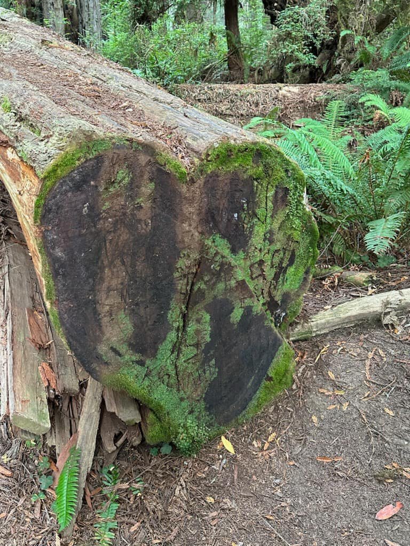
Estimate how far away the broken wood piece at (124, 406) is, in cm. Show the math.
Edges: (103, 392), (141, 419)
Physical size ≈ 24.6 cm
Apparent size = √((141 - 103)² + (419 - 392)²) = 47 px
Focal length ≈ 440 px
Distance = focal length · physical size / apparent size = 440 · 24.6 / 47 = 230.3 cm
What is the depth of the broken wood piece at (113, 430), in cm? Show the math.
Edges: (114, 413), (108, 453)
Physical size ≈ 21.9 cm
Apparent size = √((114 - 108)² + (453 - 413)²) = 40 px
Distance = focal length · physical size / apparent size = 440 · 21.9 / 40 = 240.9 cm
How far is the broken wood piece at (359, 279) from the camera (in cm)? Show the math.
Edges: (339, 277), (375, 278)
Physical size ≈ 27.5 cm
Apparent size = √((375 - 339)² + (278 - 277)²) = 36 px
Distance = focal length · physical size / apparent size = 440 · 27.5 / 36 = 336.1 cm
